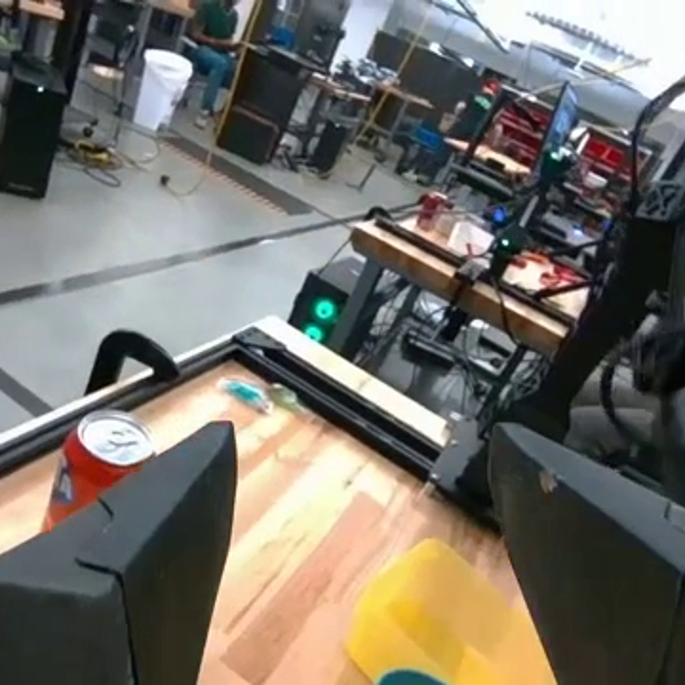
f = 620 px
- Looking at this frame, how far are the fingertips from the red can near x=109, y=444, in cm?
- The red can near x=109, y=444 is 35.9 centimetres away.
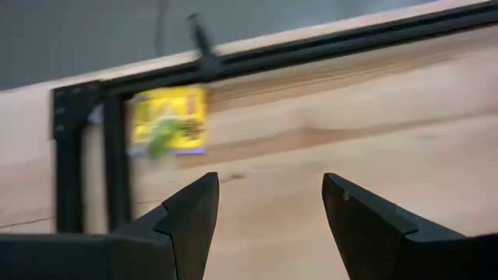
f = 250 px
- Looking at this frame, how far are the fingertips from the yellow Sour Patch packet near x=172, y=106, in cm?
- The yellow Sour Patch packet near x=172, y=106 is 20.4 centimetres away.
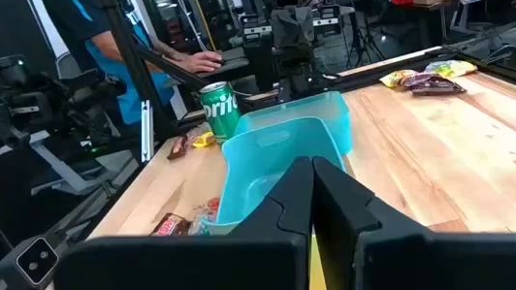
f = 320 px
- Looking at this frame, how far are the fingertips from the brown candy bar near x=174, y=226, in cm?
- The brown candy bar near x=174, y=226 is 37.0 centimetres away.
